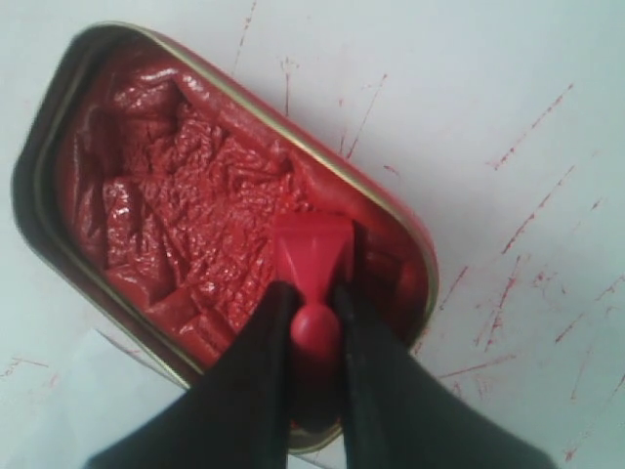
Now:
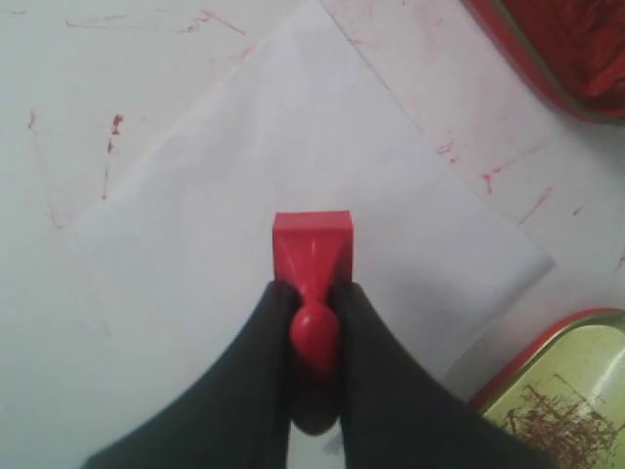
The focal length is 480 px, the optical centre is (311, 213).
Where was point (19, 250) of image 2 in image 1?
out of view
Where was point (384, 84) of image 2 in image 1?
[167, 377]
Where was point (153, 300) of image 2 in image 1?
out of view
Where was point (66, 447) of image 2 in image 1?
out of view
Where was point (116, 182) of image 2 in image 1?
out of view
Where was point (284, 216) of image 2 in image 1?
out of view
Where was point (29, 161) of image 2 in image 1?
out of view
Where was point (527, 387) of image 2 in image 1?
out of view
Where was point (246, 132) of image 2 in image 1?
[69, 439]
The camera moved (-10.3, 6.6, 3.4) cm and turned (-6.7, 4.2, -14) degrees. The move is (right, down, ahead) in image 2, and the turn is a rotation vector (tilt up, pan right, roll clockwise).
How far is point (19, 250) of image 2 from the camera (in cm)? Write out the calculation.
Match in image 1: out of view, so can't triangulate
Estimated depth: about 16.5 cm
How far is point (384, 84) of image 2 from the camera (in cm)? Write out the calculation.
Match in image 1: (167, 377)
Lens distortion: small
With the camera's turn undone = (167, 377) rotated by (6.7, -4.2, 14) degrees = (104, 277)
Shift in x = 104 - 384 = -280 px
Pixels from centre = 104 - 311 = -207 px
Depth = (focal length * move right - pixels from centre * move ahead) / shift = (480 * (-10.3) - (-207) * 3.4) / (-280) = (-4944 - (-703.8)) / (-280) = -4240.2 / (-280) = 15.1 cm
